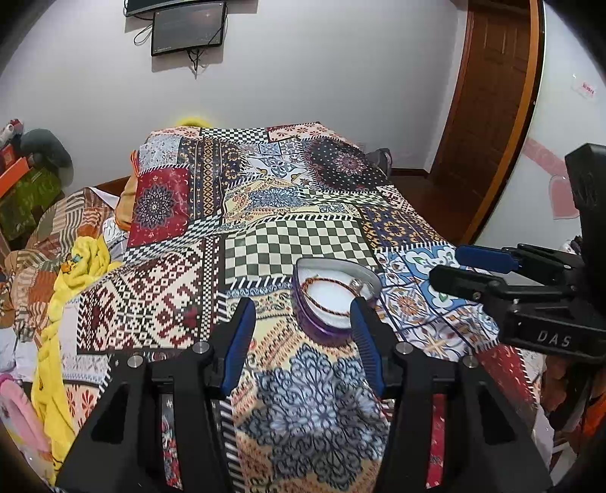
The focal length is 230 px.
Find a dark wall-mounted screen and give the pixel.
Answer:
(188,28)

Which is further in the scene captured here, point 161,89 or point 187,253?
point 161,89

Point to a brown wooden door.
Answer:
(488, 99)

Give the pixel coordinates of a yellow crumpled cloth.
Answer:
(76, 265)

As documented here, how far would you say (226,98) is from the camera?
3.662 ft

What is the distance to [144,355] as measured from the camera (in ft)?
0.564

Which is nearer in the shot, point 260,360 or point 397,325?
point 260,360

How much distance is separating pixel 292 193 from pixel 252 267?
249 millimetres

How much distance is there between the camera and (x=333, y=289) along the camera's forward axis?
248 millimetres

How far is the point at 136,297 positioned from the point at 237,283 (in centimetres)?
13.2

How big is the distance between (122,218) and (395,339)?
65.1 cm

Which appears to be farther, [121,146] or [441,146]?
[441,146]

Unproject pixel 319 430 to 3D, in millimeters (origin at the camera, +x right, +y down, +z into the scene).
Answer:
(13, 151, 145)

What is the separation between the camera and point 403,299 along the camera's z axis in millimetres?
273

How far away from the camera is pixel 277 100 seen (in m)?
1.236

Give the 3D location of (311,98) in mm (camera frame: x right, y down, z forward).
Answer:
(52, -943, 1289)

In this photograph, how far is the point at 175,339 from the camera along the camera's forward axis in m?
0.199

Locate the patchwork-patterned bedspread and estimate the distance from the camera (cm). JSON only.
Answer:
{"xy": [303, 235], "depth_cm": 33.0}

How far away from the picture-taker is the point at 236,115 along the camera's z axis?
1.216 metres

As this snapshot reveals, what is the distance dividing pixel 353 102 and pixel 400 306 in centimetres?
157.8

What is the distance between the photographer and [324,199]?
17.12 inches
